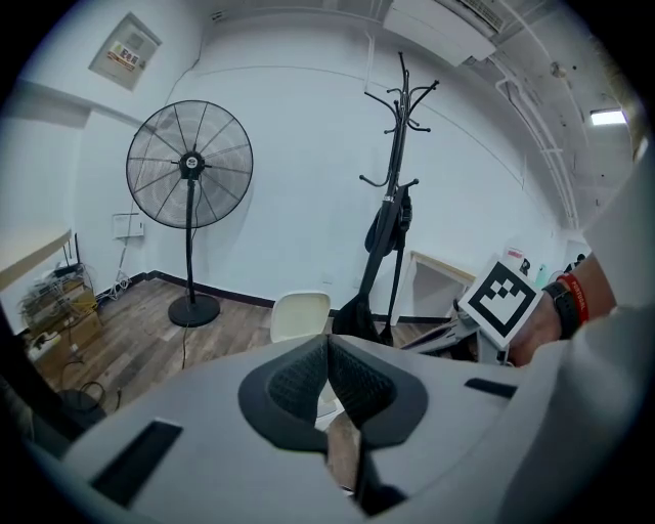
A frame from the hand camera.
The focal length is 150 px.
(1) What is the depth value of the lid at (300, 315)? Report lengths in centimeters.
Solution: about 50 cm
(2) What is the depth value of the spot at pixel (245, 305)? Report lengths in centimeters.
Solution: about 133 cm
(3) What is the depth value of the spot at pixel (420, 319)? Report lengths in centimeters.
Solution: about 169 cm
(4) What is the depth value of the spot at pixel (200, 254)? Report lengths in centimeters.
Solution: about 123 cm
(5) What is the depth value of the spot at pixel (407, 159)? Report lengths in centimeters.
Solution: about 123 cm
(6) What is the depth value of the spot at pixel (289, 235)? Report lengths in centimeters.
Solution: about 128 cm
